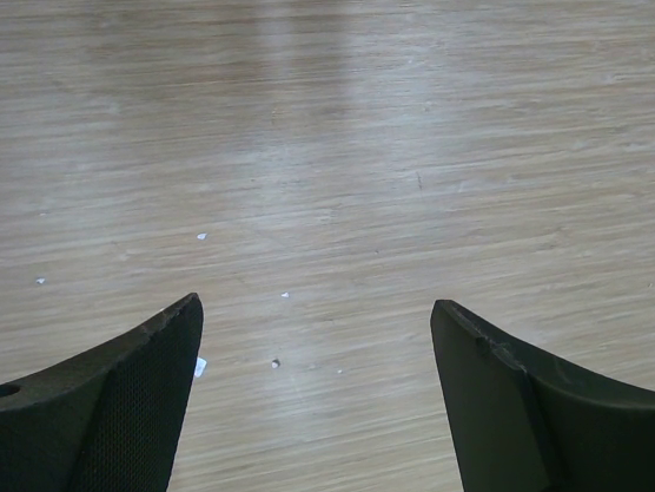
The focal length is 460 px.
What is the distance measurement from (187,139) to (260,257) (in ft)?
0.240

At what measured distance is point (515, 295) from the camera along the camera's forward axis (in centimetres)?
30.8

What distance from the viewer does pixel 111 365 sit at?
8.8 cm

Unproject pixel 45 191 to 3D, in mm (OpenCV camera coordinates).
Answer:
(-127, -24, 207)

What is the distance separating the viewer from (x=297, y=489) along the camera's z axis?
37.0 cm

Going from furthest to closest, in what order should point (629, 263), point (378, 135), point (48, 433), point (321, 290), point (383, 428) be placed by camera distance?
point (383, 428) > point (629, 263) > point (321, 290) > point (378, 135) > point (48, 433)

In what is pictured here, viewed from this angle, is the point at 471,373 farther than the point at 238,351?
No

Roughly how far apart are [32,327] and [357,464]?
0.257m

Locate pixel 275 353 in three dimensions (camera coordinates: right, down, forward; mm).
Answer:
(-33, 67, 288)

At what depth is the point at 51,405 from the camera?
0.065 meters

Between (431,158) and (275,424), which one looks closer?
(431,158)

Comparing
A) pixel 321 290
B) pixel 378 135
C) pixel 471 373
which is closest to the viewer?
pixel 471 373

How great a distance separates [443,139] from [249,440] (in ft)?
0.789

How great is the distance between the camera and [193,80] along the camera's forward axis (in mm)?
197

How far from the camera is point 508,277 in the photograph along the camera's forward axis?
29.8 cm

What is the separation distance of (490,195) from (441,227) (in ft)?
0.108

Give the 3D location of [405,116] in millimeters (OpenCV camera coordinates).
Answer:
(38, -63, 226)

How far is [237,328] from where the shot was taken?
0.271m

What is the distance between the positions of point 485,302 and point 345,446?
15.5 centimetres

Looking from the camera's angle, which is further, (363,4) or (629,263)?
(629,263)

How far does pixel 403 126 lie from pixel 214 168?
0.094m

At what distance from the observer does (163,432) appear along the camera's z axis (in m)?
0.110

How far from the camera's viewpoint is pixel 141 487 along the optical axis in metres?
0.098
